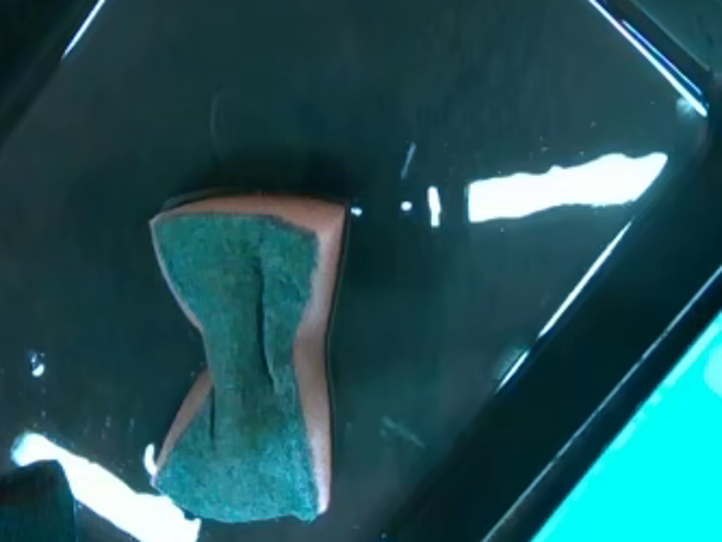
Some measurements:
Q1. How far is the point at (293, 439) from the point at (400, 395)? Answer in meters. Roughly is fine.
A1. 0.04m.

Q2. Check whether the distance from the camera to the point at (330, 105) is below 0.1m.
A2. No.

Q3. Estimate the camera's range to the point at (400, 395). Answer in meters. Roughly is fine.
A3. 0.23m.

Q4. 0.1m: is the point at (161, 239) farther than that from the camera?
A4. Yes.

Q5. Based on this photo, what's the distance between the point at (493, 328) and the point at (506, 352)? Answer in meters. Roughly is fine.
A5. 0.01m.

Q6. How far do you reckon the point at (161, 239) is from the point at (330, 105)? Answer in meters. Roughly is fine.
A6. 0.06m.

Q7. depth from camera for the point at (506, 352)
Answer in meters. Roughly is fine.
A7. 0.23m.

